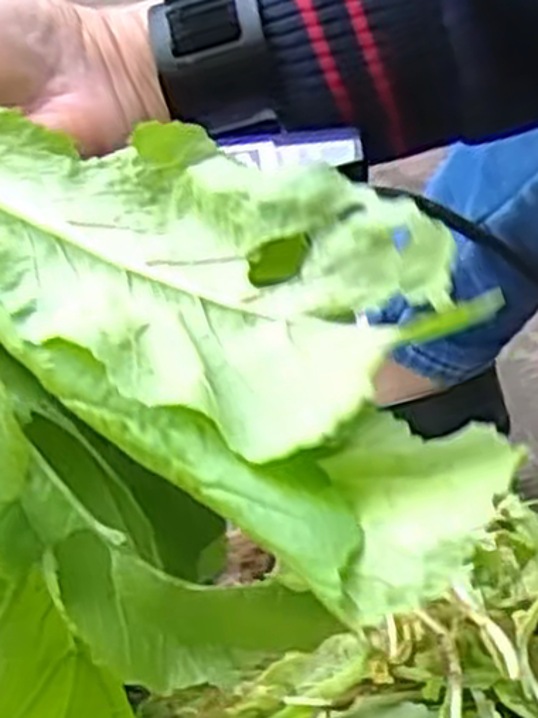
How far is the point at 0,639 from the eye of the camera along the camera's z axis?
0.896 ft

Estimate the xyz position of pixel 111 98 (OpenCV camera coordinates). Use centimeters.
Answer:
(-5.0, -8.1, 34.5)

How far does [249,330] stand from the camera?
245 mm

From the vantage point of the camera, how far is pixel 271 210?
0.252m

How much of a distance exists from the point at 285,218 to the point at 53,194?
73mm

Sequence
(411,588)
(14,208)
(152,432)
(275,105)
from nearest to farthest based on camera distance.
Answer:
(411,588), (152,432), (14,208), (275,105)

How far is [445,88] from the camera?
34.7cm

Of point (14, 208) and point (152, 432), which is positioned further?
point (14, 208)

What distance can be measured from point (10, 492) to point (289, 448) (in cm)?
8.4

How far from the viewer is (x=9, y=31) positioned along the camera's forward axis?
342 mm

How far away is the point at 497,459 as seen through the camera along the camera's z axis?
0.207 metres

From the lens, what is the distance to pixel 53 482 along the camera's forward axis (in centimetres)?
26.1

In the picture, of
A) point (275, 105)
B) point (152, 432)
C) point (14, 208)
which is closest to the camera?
point (152, 432)

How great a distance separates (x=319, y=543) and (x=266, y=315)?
0.063 meters

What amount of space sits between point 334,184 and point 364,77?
4.20 inches

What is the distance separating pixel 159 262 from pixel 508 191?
0.326m

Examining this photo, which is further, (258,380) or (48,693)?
(48,693)

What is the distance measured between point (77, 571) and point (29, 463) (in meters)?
0.034

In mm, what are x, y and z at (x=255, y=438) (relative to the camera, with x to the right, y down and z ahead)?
(-3, 17, 218)

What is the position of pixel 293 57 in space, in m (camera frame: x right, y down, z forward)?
(0.007, -0.091, 0.340)

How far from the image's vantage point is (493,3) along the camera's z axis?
0.329m

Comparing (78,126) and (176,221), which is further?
(78,126)

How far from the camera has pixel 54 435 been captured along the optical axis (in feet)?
0.892
